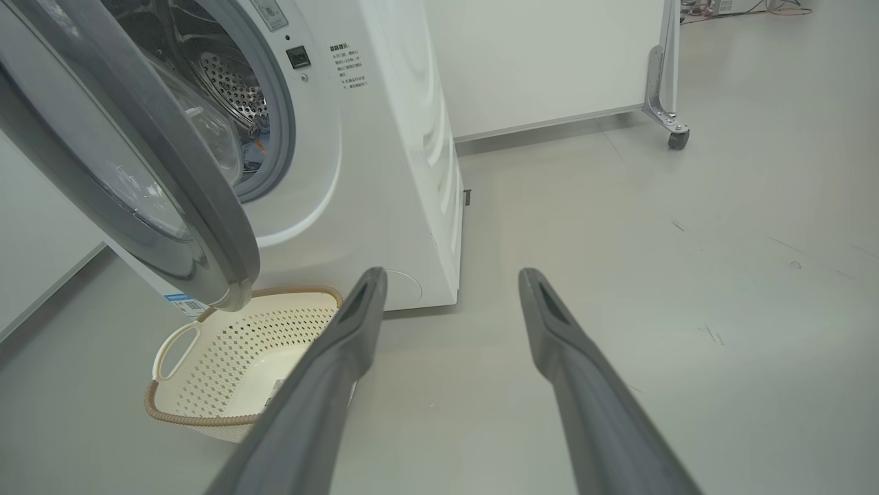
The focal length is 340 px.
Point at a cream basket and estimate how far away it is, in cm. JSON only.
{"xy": [211, 396], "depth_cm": 57.9}
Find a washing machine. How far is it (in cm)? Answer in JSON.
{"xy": [196, 169], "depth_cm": 24.3}
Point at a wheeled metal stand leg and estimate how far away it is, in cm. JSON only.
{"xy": [654, 111], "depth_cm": 95.6}
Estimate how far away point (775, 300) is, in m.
0.53
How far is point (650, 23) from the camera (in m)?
0.84
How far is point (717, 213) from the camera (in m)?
0.70
